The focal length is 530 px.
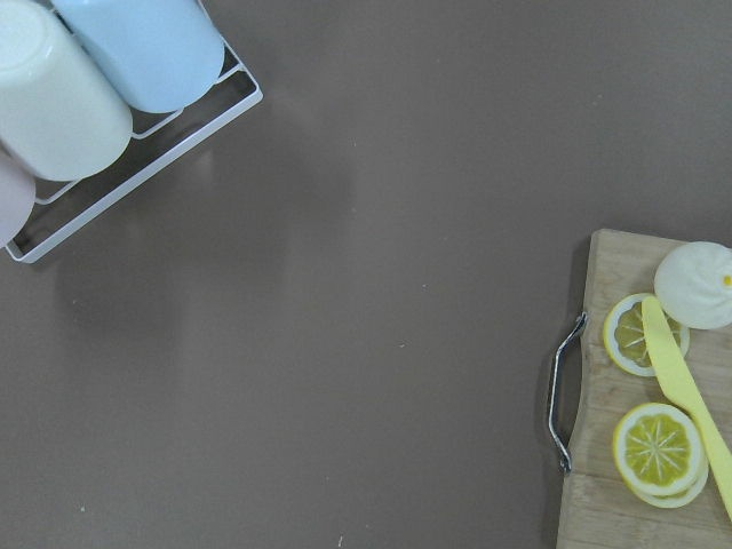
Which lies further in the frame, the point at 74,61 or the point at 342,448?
the point at 342,448

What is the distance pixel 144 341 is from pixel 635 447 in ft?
1.144

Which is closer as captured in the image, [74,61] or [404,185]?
[74,61]

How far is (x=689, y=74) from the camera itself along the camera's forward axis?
1.360 feet

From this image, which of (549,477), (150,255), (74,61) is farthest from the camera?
(150,255)

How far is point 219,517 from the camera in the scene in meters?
0.374

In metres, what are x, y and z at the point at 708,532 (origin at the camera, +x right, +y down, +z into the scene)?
(0.227, 0.169, 0.350)

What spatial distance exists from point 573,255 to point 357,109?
0.199m

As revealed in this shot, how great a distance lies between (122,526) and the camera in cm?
37.4

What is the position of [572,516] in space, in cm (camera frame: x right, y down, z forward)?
(13.8, 16.0, 35.6)

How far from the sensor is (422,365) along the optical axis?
38.7cm

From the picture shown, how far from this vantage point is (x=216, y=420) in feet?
1.260

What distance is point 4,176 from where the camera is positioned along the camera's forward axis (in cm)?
29.6

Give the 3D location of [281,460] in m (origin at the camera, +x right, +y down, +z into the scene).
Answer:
(-0.060, 0.130, 0.379)

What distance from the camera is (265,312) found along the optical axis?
0.395 m

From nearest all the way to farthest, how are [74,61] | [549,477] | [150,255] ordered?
1. [74,61]
2. [549,477]
3. [150,255]

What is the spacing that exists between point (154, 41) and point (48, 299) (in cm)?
22.5

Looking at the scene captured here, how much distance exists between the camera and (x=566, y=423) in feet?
1.239

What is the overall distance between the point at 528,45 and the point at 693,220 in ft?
0.606

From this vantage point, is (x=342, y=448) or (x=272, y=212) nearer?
(x=342, y=448)

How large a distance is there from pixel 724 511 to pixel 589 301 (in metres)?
0.163

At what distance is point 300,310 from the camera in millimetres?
395

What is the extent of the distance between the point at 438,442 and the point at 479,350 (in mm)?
72
